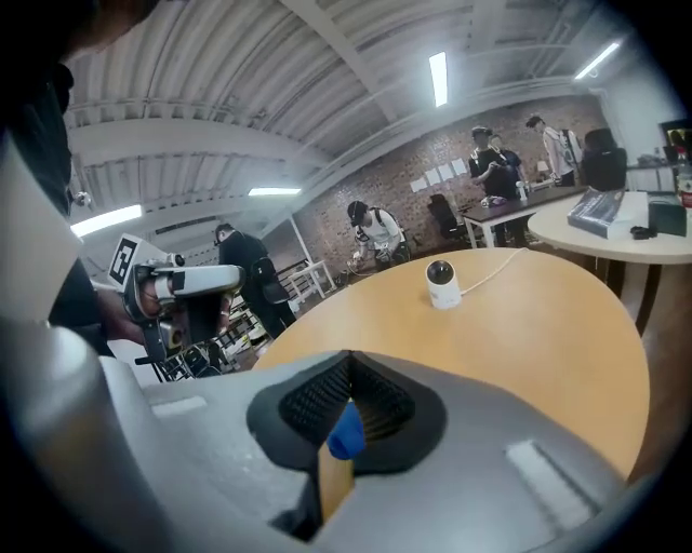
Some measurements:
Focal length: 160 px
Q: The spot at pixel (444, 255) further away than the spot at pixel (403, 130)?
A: no
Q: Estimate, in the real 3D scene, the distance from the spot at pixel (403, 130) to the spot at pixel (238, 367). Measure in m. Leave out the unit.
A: 4.79
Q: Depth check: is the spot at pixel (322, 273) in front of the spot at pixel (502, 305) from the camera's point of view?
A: no
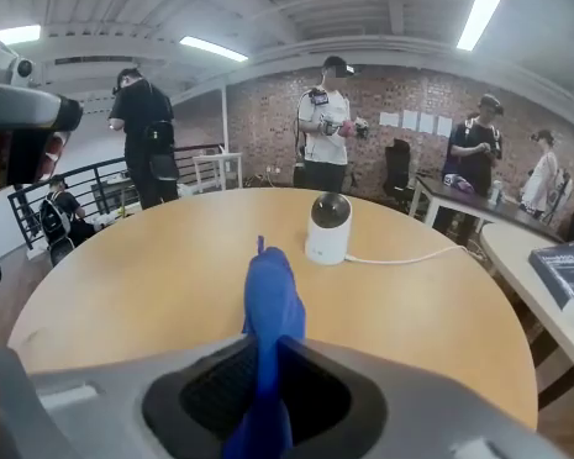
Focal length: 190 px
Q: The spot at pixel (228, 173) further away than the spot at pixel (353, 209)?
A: yes
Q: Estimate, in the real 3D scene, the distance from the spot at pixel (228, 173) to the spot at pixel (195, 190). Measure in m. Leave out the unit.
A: 0.90
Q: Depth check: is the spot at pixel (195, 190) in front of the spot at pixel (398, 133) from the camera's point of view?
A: no
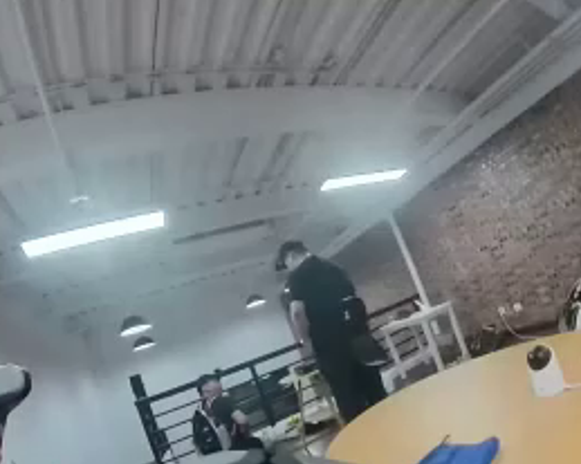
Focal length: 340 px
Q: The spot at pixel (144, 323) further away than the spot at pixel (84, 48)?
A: yes
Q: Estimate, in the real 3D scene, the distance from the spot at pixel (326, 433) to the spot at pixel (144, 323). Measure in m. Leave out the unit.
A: 3.18
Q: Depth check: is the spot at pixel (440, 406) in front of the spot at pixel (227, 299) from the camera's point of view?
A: yes
